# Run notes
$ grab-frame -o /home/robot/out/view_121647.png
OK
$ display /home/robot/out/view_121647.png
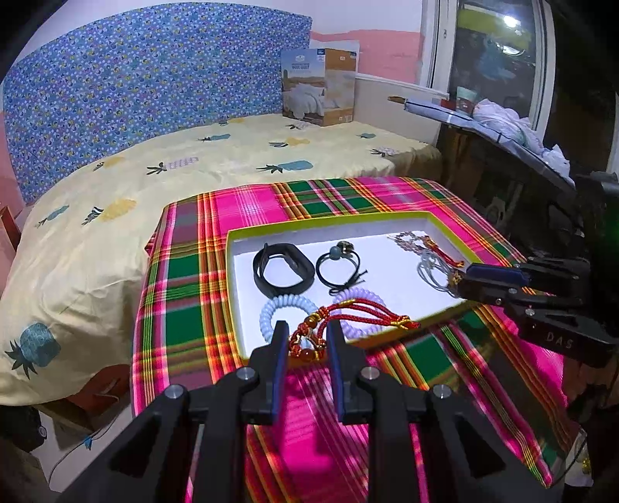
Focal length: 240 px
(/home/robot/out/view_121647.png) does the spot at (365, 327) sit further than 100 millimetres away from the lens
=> Yes
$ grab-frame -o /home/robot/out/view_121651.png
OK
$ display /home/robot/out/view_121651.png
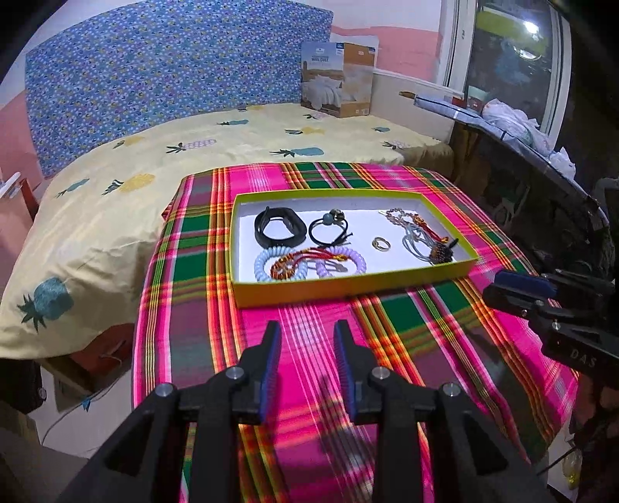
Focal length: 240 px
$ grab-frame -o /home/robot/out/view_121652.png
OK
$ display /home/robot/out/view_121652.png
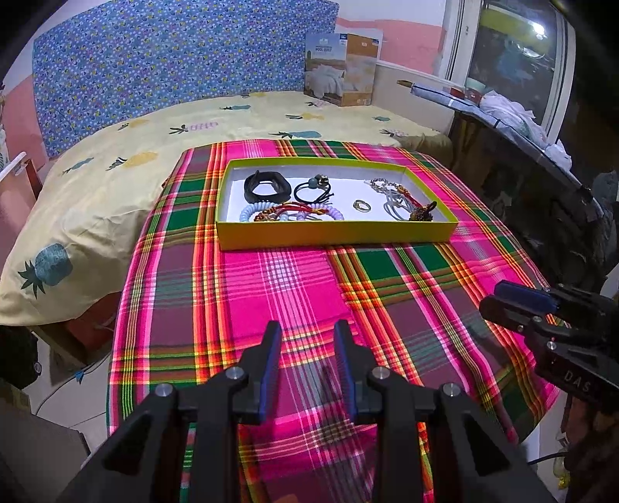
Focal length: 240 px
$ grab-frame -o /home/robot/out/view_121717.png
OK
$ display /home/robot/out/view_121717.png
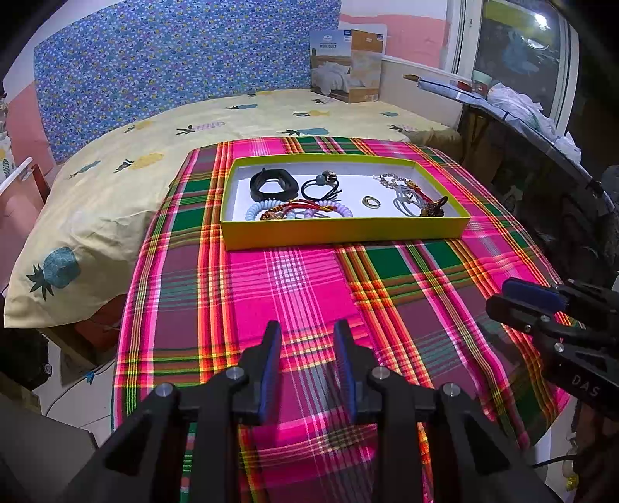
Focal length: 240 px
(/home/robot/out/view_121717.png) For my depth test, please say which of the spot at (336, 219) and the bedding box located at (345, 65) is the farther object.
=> The bedding box located at (345, 65)
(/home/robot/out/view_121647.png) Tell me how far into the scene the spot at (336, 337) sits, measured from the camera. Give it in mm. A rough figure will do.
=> About 104 millimetres
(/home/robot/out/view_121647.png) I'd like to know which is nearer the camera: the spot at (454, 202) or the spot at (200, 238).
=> The spot at (200, 238)
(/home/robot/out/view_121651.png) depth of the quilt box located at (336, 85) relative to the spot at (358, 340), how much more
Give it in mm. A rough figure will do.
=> About 925 millimetres
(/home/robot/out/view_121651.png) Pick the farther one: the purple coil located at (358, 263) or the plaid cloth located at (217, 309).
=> The purple coil
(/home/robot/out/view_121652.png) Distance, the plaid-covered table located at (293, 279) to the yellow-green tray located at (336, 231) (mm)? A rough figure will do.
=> About 62 millimetres
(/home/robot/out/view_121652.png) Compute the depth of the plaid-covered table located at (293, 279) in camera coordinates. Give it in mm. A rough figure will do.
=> About 208 millimetres
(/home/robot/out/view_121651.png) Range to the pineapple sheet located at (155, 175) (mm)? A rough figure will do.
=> About 557 millimetres
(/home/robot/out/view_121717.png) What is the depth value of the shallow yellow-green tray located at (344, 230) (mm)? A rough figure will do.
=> About 219 millimetres
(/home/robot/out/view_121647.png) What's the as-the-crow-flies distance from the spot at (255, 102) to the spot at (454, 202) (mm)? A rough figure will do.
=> About 1380 millimetres
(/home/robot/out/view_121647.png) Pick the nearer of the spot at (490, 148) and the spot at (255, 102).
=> The spot at (490, 148)
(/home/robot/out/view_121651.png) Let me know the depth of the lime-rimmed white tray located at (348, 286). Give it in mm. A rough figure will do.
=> About 209 millimetres
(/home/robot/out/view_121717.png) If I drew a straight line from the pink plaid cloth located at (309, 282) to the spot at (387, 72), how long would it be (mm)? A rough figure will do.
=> About 1667 millimetres
